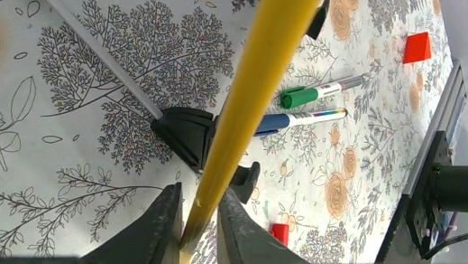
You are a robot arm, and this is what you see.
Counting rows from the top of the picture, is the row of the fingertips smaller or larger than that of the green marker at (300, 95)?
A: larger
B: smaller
A
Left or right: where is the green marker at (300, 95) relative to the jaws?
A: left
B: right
B
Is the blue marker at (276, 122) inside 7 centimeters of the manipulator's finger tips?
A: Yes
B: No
B
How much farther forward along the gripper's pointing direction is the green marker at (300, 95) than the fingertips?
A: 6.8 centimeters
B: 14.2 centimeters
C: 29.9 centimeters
B
